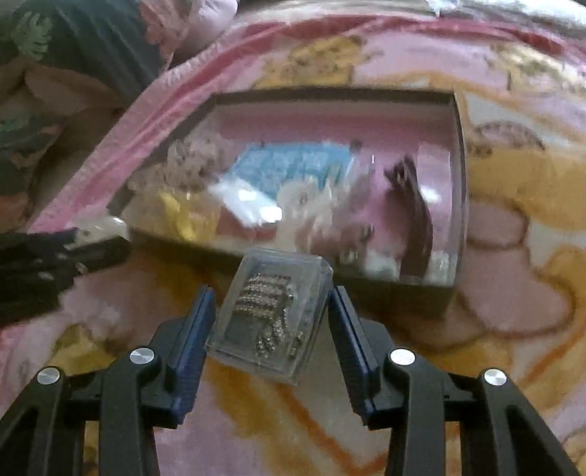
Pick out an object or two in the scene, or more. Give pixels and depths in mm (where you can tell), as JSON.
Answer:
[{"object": "blue card", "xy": [290, 163], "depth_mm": 306}, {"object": "tray", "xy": [327, 94], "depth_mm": 337}, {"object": "clear plastic case", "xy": [274, 311]}, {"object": "dark brown strap", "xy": [417, 211], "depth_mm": 211}]

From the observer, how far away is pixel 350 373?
8.4cm

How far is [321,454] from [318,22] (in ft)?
2.272

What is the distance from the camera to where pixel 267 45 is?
22.05 inches

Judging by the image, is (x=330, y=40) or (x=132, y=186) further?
(x=330, y=40)

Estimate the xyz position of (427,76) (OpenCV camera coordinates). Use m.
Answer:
(0.189, -0.216, 0.377)

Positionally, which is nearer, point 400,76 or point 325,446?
point 325,446

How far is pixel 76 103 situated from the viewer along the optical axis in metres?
0.471

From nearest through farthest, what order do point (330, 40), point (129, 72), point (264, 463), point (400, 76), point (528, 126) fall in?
point (264, 463), point (528, 126), point (400, 76), point (129, 72), point (330, 40)

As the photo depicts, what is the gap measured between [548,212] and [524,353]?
5.05 inches

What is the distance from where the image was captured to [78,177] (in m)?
0.403

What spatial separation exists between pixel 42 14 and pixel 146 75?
0.233 m

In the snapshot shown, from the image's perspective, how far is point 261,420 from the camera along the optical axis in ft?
0.537

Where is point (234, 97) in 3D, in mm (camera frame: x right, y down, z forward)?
(-73, -179, 382)

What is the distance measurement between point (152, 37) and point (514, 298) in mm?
630

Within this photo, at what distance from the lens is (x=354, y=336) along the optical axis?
8.9 cm

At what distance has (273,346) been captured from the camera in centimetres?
9.7

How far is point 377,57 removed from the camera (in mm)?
442
